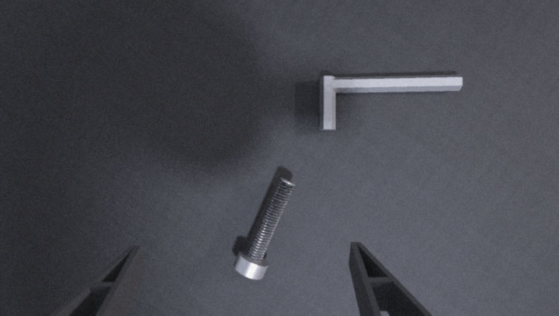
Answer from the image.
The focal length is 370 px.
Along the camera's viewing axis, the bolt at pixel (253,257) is 8.3 inches out.
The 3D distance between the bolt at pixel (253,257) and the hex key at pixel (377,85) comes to 4.8 inches.
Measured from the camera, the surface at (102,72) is 9.3 inches away.
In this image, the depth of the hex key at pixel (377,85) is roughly 8.2 inches.
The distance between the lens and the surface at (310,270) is 8.7 inches.
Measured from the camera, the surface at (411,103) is 8.5 inches away.
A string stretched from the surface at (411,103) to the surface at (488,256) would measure 3.9 inches.
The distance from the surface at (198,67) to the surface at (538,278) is 9.2 inches.
